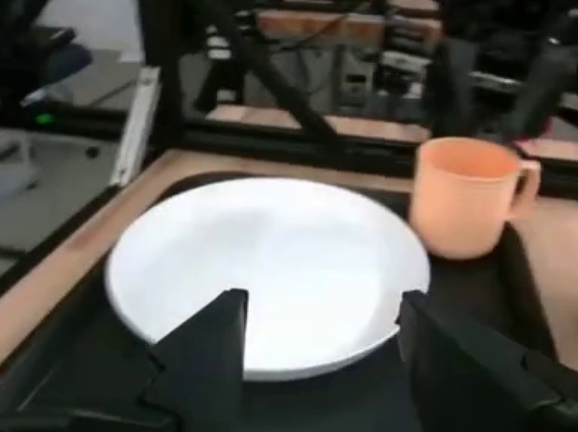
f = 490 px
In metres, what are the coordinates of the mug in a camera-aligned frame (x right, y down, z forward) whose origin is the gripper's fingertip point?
0.137, -0.041, 0.294
